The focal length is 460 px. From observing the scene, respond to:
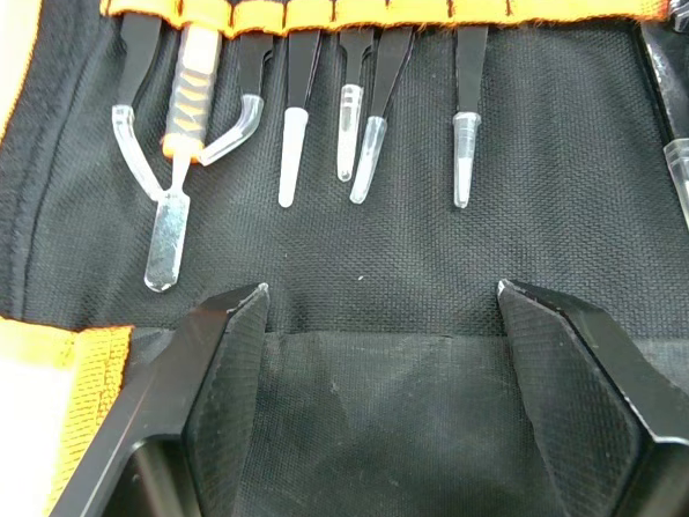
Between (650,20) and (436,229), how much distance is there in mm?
82

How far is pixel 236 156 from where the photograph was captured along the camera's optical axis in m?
0.113

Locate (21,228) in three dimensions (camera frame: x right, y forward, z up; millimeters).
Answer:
(-74, 103, 7)

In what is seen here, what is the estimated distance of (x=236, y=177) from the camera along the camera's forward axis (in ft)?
0.363

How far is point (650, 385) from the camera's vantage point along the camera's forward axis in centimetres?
6.4

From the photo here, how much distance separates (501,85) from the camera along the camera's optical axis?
0.115m

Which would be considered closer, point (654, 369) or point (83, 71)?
point (654, 369)

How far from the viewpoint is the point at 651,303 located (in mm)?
98

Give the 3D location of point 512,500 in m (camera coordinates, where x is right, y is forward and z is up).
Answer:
(0.033, 0.090, -0.048)

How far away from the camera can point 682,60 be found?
0.373 ft

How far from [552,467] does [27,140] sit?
5.54 inches

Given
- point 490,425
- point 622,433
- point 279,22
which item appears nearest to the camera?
point 622,433

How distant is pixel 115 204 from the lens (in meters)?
0.109

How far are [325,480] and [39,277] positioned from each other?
0.253ft

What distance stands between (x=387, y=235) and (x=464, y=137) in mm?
31

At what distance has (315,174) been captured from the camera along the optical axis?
0.112 meters

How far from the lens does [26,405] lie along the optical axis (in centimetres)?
9.2

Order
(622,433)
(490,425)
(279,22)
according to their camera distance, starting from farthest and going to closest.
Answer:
(279,22) → (490,425) → (622,433)

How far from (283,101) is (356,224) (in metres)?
0.039

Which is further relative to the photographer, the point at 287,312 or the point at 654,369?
the point at 287,312

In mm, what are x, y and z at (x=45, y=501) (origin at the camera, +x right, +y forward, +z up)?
(-57, 86, -46)

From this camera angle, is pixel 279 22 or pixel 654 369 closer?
pixel 654 369
